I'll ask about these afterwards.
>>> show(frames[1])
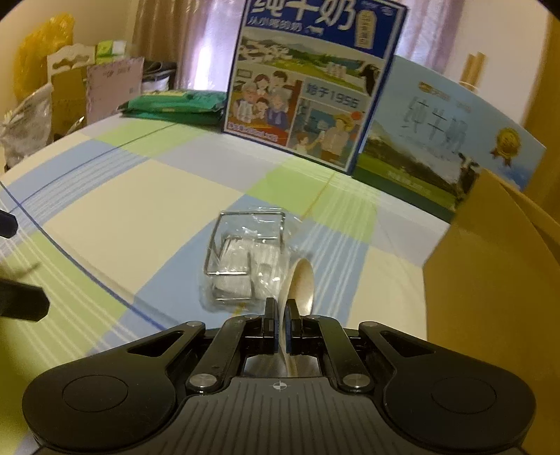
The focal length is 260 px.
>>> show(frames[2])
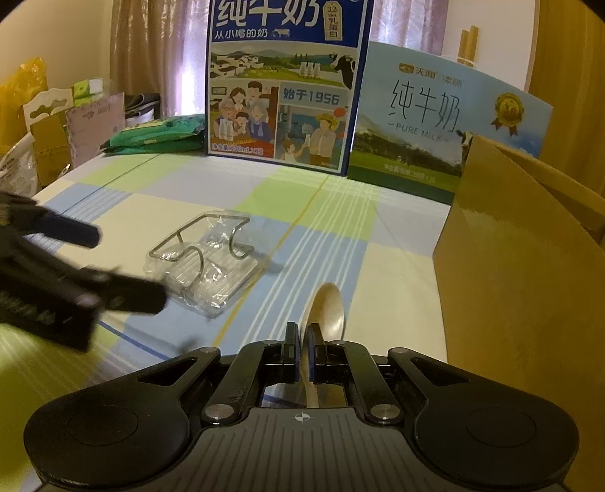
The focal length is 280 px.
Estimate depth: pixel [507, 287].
11.3 centimeters
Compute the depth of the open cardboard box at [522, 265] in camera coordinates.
10.3 centimeters
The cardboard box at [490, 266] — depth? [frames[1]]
13.2 centimeters
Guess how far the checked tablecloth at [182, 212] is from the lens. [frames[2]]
28.1 centimeters
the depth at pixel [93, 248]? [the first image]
18.0 centimeters
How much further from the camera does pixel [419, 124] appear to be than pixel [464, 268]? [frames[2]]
13.5 centimeters
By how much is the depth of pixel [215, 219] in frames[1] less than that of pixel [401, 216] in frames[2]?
7.6 centimeters
